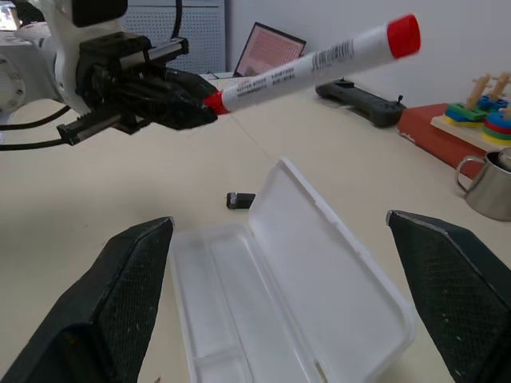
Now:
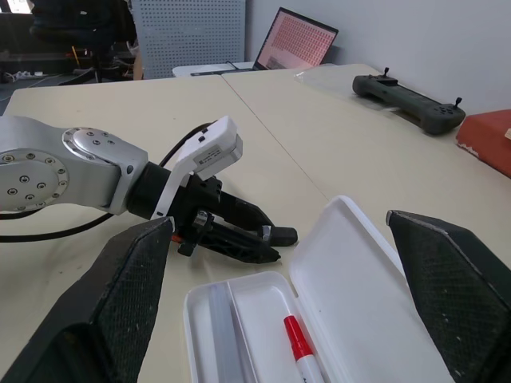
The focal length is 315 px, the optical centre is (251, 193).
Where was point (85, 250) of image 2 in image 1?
[91, 215]
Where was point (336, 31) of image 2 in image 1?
[304, 42]
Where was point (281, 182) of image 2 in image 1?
[249, 164]
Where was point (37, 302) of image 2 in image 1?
[57, 249]
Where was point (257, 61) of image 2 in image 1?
[236, 71]
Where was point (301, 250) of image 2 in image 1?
[256, 204]
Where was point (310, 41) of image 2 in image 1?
[282, 51]
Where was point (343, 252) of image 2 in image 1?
[284, 198]
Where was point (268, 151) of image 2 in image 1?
[240, 142]
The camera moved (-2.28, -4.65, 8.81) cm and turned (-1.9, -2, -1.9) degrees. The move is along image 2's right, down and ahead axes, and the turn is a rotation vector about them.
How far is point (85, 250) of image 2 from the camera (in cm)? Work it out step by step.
Match in image 1: (91, 215)
Lens distortion: small
Corrected for the turn = (91, 215) rotated by (1.9, 2, 1.9) degrees = (104, 199)
Disparity in y = 199 − 250 = -51 px
Pixels from centre = 199 − 193 = 6 px
Depth = (focal length × move down − pixels from centre × move ahead) / disparity = (315 × (-4.65) − 6 × 8.81) / (-51) = (-1464.75 − 52.86) / (-51) = -1517.61 / (-51) = 29.8 cm
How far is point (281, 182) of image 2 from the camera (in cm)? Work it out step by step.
Match in image 1: (249, 164)
Lens distortion: small
Corrected for the turn = (249, 164) rotated by (1.9, 2, 1.9) degrees = (261, 154)
Disparity in y = 154 − 182 = -28 px
Pixels from centre = 154 − 193 = -39 px
Depth = (focal length × move down − pixels from centre × move ahead) / disparity = (315 × (-4.65) − (-39) × 8.81) / (-28) = (-1464.75 − (-343.59)) / (-28) = -1121.16 / (-28) = 40.0 cm
